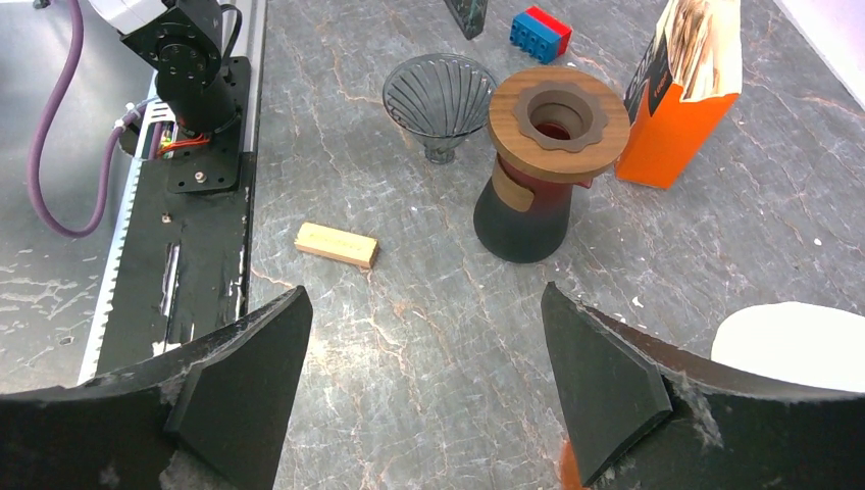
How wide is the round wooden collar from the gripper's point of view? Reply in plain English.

About 9.7 cm.

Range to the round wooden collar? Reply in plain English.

29.2 cm from the camera.

